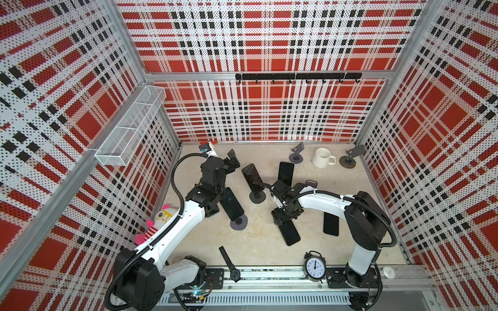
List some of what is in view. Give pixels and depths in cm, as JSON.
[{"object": "black alarm clock", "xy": [314, 266], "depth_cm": 75.3}, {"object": "white wire mesh basket", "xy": [117, 149], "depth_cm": 69.4}, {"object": "black hook rail", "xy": [340, 76], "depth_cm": 89.7}, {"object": "black wrist watch", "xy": [235, 274], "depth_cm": 75.6}, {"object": "aluminium base rail", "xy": [221, 286], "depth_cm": 73.1}]
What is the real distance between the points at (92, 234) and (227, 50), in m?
0.867
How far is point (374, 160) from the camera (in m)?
1.110
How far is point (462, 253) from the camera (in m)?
0.632
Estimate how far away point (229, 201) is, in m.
0.825
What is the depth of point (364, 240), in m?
0.487
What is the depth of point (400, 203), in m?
0.912
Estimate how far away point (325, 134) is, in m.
1.249
